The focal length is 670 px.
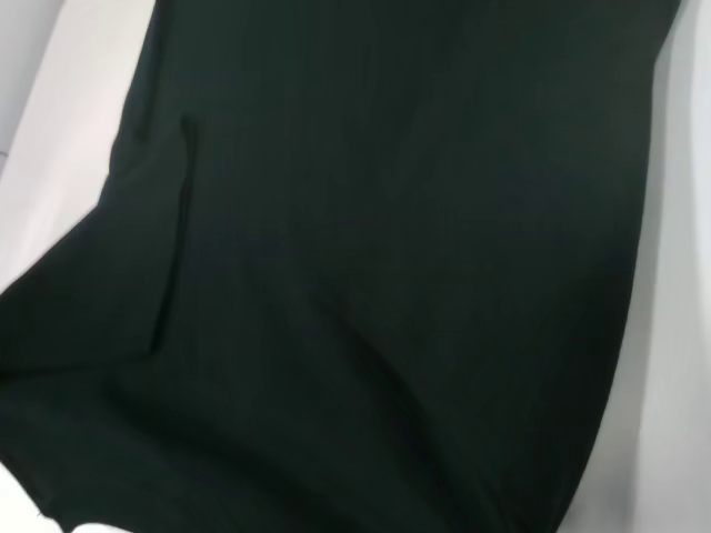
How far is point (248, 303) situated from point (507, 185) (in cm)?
17.5

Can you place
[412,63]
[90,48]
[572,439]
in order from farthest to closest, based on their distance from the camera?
[90,48], [412,63], [572,439]

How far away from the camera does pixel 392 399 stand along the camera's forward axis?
0.323m

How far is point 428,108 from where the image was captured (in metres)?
0.342

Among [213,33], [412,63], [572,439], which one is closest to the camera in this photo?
[572,439]

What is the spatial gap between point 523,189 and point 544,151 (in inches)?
0.76

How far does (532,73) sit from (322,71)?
0.138 metres

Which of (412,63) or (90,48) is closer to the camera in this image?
(412,63)

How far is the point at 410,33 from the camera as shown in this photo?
0.355 meters

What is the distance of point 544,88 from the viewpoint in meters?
0.312

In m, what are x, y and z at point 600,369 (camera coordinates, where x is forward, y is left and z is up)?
(0.287, -0.101, -0.043)

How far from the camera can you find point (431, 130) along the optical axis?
341 mm

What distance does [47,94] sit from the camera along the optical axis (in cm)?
79.1

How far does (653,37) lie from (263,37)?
10.27 inches

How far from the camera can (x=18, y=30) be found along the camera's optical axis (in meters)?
0.881

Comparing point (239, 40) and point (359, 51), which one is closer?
point (359, 51)

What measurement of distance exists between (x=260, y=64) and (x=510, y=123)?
0.675ft

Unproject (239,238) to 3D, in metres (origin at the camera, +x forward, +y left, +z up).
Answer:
(0.426, 0.078, 0.019)

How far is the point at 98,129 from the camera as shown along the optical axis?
632mm

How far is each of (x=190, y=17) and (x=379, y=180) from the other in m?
0.285

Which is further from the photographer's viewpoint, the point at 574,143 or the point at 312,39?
the point at 312,39

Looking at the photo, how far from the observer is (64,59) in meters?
0.782

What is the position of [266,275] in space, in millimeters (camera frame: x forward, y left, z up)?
(403, 58, -5)
